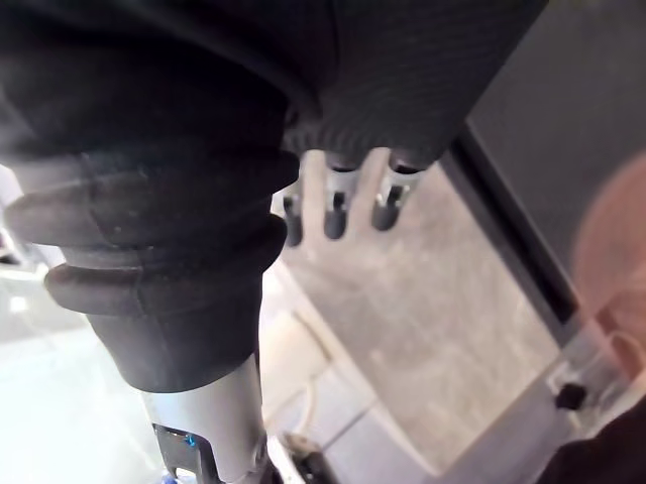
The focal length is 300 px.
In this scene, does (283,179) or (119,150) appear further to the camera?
(283,179)

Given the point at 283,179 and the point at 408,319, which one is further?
the point at 408,319

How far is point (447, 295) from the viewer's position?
0.776 ft

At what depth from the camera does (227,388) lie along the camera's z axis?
7.6 cm

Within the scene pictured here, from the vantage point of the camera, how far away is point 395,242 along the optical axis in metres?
0.229

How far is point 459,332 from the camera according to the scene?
0.239m

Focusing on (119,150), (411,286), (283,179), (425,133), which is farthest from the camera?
(411,286)

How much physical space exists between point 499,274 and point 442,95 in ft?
0.715

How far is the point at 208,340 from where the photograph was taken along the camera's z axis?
6.7 cm

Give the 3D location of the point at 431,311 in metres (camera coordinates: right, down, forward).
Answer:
(0.089, 0.044, 0.235)

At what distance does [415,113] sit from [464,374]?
232mm

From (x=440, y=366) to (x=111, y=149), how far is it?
0.838ft

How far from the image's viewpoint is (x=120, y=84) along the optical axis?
3.7 cm

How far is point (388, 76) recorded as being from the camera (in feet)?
0.202

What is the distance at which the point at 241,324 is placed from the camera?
7.1cm

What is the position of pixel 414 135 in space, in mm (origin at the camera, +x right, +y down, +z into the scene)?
(27, -33, 84)

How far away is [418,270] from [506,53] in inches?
7.23

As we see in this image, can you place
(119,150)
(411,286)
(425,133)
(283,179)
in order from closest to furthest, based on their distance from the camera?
(119,150) → (283,179) → (425,133) → (411,286)

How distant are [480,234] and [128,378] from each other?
0.813 feet

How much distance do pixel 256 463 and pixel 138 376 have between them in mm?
47

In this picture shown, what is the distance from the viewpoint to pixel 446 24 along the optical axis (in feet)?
0.166

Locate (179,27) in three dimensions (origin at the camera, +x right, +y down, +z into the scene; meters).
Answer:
(-0.016, -0.027, 0.036)

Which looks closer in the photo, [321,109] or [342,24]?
[342,24]
